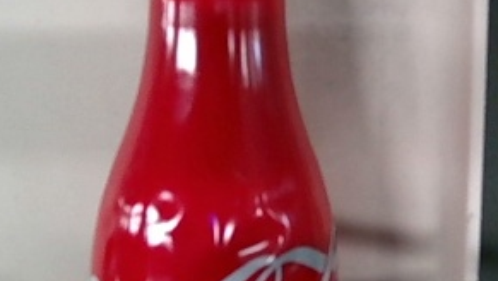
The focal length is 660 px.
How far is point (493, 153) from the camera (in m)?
0.17
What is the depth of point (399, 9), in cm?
17.1
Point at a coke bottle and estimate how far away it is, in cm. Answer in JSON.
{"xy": [216, 245], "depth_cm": 12.1}
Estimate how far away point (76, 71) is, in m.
0.19
